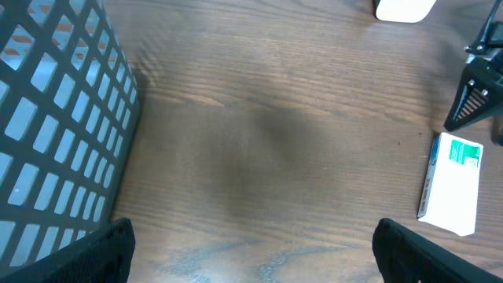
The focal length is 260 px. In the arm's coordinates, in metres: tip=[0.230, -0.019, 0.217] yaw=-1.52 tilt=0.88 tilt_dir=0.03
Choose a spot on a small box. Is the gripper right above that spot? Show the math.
Small box: at (448, 205)
Going straight down, the gripper lands at: (244, 249)
Error right in the image ≈ 0.244 m
Error up in the image ≈ 0.051 m
Image right, in the arm's axes = (cos(yaw), sin(yaw)) = (cos(-1.52), sin(-1.52)) = (0.051, -0.999)
Image up, in the arm's axes = (-sin(yaw), cos(yaw)) = (0.999, 0.051)
Move = error right × image right + error up × image up = 0.244 × (0.051, -0.999) + 0.051 × (0.999, 0.051) = (0.063, -0.241) m
Target = tip + move = (0.230, -0.019) + (0.063, -0.241) = (0.293, -0.260) m
Length of the move = √(0.063² + (-0.241)²) = 0.249 m
Lined up (within 0.02 m)? 0.249 ≥ 0.02, so no
